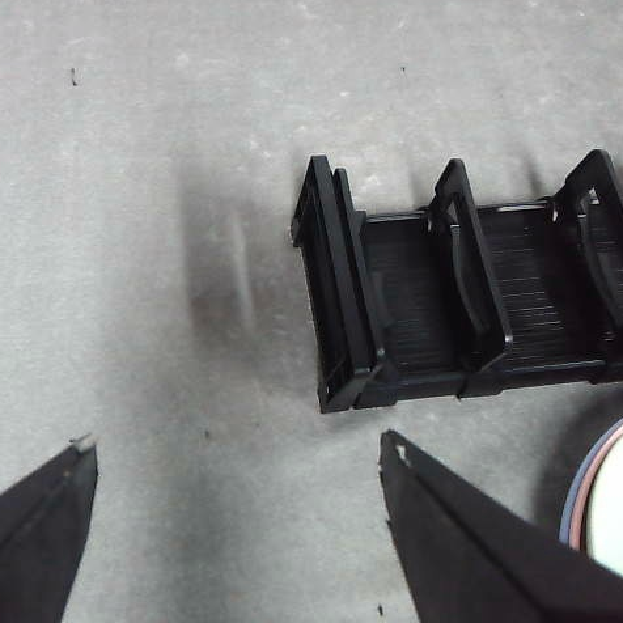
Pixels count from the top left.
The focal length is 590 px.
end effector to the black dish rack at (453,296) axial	22.9 centimetres
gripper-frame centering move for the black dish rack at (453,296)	right 12.5 centimetres and down 4.5 centimetres
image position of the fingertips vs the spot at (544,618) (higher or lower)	higher
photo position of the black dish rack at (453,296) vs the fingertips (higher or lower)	higher
